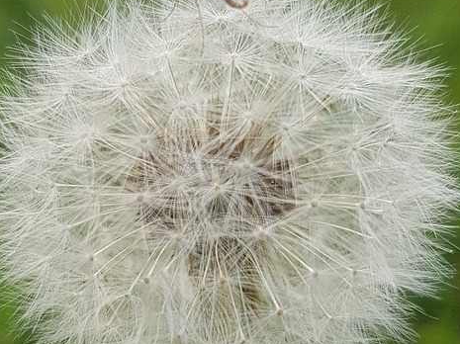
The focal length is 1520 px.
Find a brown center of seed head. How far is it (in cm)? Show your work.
Position in the image: (214, 199)
Edge pixels: (185, 126), (254, 304)
Apparent span = √((254 − 185)² + (304 − 126)²) = 191 px
Real span ≈ 1.8 cm
Distance = focal length × real span / apparent span = 1520 × 1.8 / 191 = 14.3 cm
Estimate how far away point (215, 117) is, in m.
0.15
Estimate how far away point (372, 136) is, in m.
0.15
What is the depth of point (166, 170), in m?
0.14
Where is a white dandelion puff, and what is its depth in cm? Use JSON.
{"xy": [219, 191], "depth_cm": 14.0}
